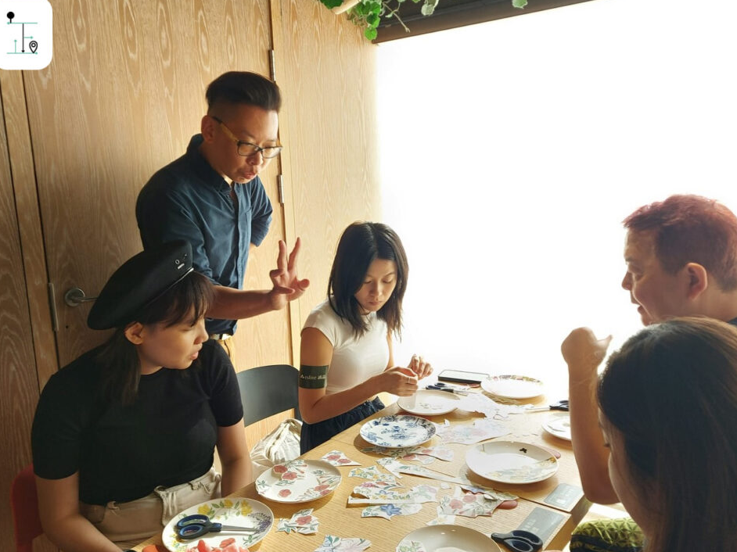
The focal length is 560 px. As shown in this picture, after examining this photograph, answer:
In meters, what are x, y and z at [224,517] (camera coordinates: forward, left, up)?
(1.12, 0.29, -0.49)

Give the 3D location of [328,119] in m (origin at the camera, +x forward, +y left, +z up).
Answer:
(2.89, 0.20, 0.81)

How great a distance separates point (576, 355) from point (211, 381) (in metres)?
0.91

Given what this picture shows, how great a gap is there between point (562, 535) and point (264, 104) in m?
1.48

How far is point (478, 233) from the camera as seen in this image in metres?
3.03

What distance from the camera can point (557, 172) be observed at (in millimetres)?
2713

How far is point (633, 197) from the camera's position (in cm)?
253

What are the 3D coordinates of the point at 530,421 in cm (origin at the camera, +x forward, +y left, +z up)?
(158, -45, -41)

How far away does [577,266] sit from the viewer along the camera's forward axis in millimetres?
2737

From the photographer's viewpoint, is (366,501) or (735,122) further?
(735,122)

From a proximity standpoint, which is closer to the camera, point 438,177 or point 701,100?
point 701,100

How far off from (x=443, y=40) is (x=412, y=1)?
0.25 meters

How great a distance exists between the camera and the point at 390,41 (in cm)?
314

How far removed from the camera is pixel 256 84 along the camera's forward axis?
71.9 inches

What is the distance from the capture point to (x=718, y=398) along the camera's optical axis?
2.18 ft

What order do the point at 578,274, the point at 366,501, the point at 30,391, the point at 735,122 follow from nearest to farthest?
the point at 366,501, the point at 30,391, the point at 735,122, the point at 578,274

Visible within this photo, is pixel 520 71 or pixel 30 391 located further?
pixel 520 71

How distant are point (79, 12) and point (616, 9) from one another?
84.6 inches

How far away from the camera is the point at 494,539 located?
40.6 inches

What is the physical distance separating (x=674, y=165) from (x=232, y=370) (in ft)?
6.66

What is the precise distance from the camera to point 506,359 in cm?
300

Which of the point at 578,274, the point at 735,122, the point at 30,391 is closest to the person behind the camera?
the point at 30,391

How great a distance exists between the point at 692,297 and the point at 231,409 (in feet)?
3.83
